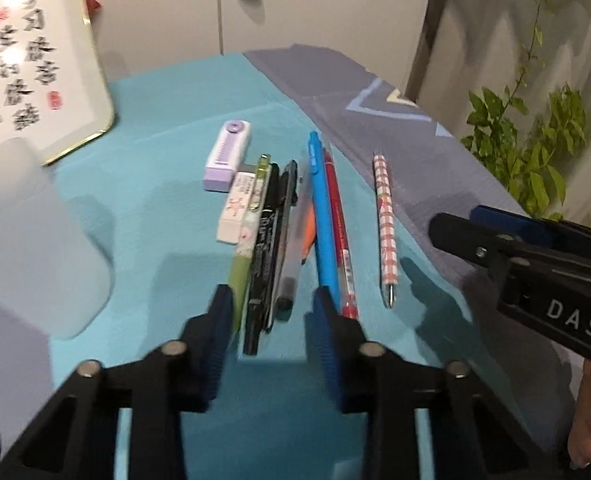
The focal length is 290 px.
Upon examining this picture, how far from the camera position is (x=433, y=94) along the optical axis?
2.465ft

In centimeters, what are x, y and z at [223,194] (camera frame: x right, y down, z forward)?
(-5.1, -3.2, 20.1)

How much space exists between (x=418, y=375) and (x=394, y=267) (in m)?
0.102

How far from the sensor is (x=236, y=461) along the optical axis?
107mm

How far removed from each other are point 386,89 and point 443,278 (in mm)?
269

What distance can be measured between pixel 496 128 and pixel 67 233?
57.3 cm

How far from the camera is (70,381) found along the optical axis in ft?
0.181

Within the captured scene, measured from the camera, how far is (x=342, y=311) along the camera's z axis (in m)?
0.153

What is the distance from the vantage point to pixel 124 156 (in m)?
0.218

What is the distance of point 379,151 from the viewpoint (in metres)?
0.247

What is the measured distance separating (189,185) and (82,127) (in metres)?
0.150

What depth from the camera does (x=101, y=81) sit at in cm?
20.9

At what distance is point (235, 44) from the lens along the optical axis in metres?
0.498

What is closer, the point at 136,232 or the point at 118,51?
the point at 136,232

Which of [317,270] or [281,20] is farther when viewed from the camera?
[281,20]

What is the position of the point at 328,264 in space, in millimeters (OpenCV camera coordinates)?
(19, 14, 161)

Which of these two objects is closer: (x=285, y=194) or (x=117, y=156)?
(x=285, y=194)

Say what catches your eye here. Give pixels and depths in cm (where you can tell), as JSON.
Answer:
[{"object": "white eraser", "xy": [239, 207], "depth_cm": 18.3}, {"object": "purple correction tape", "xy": [226, 155], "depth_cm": 20.5}, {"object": "blue pen", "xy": [323, 220], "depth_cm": 17.3}, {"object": "green pen", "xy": [250, 234], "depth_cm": 17.1}, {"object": "frosted pen holder", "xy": [25, 239]}, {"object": "black marker", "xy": [264, 253], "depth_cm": 16.7}]
